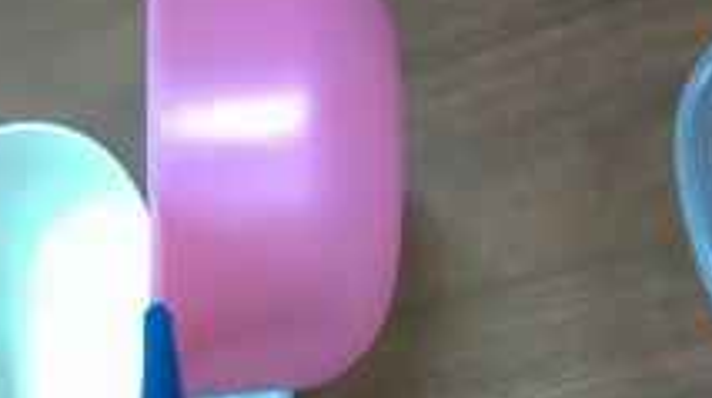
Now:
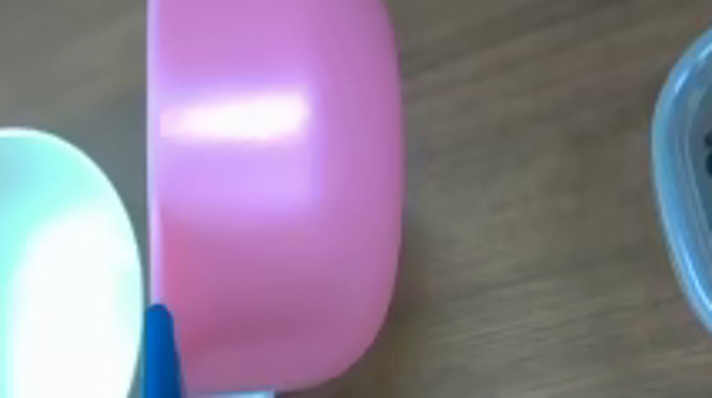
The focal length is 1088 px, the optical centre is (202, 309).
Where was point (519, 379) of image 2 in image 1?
[538, 376]
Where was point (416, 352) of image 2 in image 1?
[434, 348]
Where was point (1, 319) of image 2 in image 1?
[18, 312]
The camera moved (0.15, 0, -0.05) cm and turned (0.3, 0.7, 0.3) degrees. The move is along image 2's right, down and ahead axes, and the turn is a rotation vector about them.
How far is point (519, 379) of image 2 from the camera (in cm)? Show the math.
Match in image 1: (538, 376)
Lens distortion: small
Corrected for the turn = (538, 376) rotated by (-0.3, -0.7, -0.3) degrees = (524, 380)
Parallax in x = 524 - 519 = 5 px, too small to triangulate
Depth by eye ≈ 41.1 cm
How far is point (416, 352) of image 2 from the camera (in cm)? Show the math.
Match in image 1: (434, 348)
Lens distortion: small
Corrected for the turn = (434, 348) rotated by (-0.3, -0.7, -0.3) degrees = (420, 352)
Parallax in x = 420 - 416 = 4 px, too small to triangulate
Depth by eye ≈ 43.5 cm
